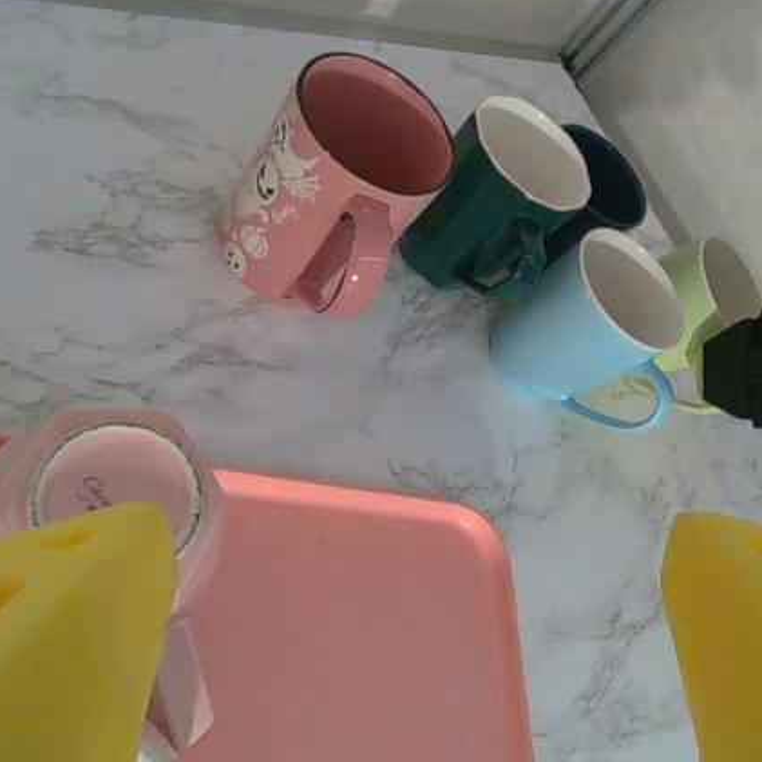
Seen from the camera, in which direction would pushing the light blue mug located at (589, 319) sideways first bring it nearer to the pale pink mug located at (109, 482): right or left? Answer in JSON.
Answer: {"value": "left"}
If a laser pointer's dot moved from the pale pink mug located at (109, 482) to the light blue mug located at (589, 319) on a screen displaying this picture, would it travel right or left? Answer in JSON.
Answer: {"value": "right"}
